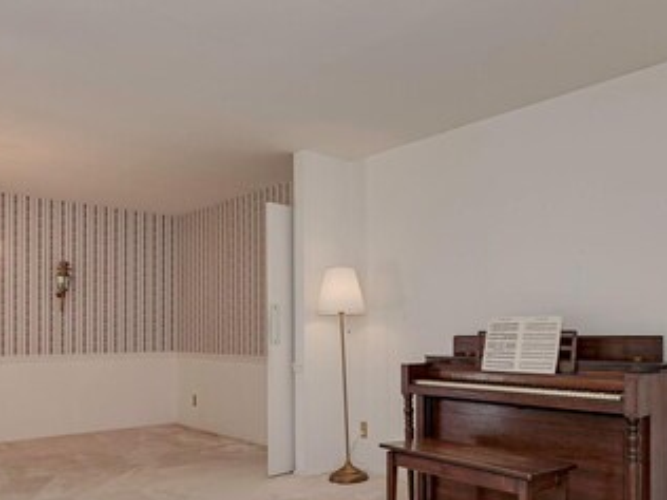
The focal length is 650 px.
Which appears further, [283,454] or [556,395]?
[283,454]

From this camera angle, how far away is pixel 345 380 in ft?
15.5

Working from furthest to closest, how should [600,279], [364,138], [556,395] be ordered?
[364,138] → [600,279] → [556,395]

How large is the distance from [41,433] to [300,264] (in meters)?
3.71

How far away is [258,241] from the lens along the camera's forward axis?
6371 mm

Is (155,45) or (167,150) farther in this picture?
(167,150)

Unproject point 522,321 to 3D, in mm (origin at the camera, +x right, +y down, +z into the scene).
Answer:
(978, 369, 3231)

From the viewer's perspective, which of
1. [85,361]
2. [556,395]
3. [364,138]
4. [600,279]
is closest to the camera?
[556,395]

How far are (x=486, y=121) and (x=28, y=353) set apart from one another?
5153 millimetres

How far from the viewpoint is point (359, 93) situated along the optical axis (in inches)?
148

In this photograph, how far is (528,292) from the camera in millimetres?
3686

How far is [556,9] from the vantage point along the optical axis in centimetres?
271

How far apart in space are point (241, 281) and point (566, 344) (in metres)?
4.03

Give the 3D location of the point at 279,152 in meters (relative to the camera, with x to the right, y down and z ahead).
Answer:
(-0.37, -0.70, 5.06)

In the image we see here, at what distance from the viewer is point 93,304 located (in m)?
7.27

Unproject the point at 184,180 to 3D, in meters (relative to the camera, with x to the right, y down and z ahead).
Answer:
(-1.26, -0.58, 6.04)

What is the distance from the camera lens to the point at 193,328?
7416 mm

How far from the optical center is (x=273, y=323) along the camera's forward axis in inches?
194

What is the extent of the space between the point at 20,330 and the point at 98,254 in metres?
1.08

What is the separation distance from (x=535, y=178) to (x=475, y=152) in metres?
0.52

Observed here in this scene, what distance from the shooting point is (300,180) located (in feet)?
16.1

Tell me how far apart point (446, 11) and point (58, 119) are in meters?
2.72

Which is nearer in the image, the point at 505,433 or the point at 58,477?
the point at 505,433
